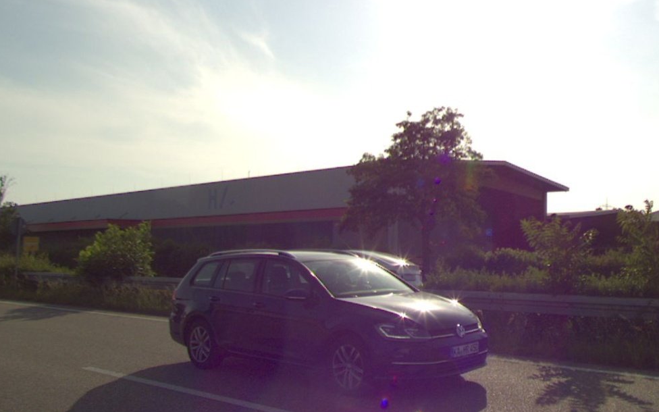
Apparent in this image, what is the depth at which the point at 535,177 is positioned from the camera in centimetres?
6413

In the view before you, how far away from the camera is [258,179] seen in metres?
66.4

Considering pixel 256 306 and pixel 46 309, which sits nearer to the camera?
pixel 256 306

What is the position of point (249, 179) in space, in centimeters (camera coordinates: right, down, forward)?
(-751, -240, 6696)

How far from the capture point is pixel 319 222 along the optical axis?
2358 inches

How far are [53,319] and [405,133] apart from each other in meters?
26.4

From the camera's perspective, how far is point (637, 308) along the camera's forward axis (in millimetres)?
9006

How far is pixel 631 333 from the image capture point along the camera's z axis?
29.4ft

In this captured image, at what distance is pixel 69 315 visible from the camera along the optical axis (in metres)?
17.1

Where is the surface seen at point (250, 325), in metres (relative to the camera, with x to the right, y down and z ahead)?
(-0.89, 1.33, 7.85)

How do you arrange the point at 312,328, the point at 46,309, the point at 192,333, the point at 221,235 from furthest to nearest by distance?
the point at 221,235, the point at 46,309, the point at 192,333, the point at 312,328

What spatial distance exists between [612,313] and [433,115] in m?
31.0

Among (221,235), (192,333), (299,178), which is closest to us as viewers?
(192,333)

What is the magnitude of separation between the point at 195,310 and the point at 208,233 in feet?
213

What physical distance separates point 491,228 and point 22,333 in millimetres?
66468

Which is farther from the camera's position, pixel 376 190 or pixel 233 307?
pixel 376 190

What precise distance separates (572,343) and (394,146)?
104ft

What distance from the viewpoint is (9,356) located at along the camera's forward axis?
10.4 meters

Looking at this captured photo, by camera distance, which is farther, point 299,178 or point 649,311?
point 299,178

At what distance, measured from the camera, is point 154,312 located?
940 cm

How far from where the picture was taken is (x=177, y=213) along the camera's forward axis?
76710 millimetres

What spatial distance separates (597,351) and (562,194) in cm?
6469

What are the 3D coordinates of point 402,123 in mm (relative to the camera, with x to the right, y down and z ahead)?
(4605, -4975, 41716)
